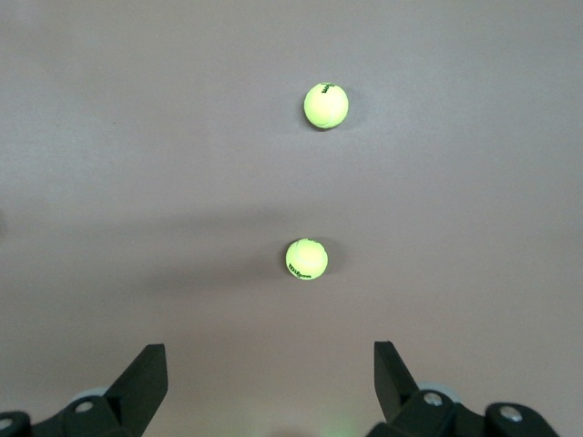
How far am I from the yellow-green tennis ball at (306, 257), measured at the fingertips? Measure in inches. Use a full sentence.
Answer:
The distance separating the yellow-green tennis ball at (306, 257) from the fingertips is 15.8 in.
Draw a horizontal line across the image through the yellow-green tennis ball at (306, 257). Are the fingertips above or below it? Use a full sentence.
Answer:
The fingertips appear below the yellow-green tennis ball at (306, 257) in the image.
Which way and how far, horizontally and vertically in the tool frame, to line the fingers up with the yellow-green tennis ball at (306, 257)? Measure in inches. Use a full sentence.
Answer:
To line the gripper up with the yellow-green tennis ball at (306, 257) in its own frame, it should move 1.4 in to the right and 1.8 in down.
